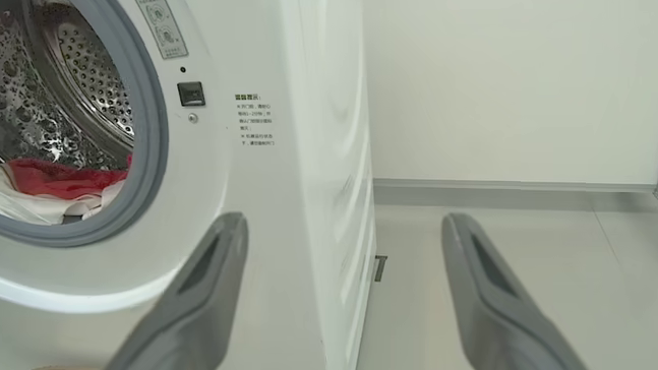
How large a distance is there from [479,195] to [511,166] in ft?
0.399

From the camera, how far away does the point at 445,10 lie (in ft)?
2.883

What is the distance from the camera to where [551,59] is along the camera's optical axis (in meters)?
0.878

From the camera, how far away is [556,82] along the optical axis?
2.926 ft

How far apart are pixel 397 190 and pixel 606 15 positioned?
0.499 metres

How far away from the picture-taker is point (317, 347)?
491 millimetres

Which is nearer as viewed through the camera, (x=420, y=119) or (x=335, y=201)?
(x=335, y=201)

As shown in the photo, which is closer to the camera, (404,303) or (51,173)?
(51,173)

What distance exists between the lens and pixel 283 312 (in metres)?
0.477

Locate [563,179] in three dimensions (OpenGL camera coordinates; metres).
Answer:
(0.452, 0.010, -0.969)

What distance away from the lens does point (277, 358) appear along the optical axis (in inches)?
19.95

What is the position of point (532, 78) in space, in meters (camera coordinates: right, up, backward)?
(0.357, 0.186, -0.897)

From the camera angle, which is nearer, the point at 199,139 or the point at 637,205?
the point at 199,139

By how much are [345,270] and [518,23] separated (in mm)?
552

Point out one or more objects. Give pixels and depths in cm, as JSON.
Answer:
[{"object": "white partition panel", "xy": [539, 0], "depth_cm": 84.3}]

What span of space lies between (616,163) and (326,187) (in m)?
0.698

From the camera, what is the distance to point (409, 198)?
3.662 feet

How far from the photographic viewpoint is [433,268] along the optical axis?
0.895 meters
